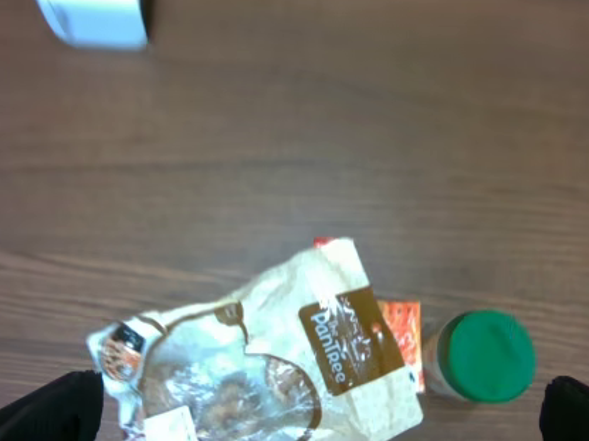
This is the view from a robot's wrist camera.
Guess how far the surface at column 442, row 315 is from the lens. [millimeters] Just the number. 406
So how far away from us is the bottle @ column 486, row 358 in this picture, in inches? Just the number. 12.5
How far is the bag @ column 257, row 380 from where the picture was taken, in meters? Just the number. 0.345
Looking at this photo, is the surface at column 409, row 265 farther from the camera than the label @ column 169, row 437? Yes
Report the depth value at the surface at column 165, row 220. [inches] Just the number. 16.6
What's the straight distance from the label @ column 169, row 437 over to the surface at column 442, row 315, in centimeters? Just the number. 24.6
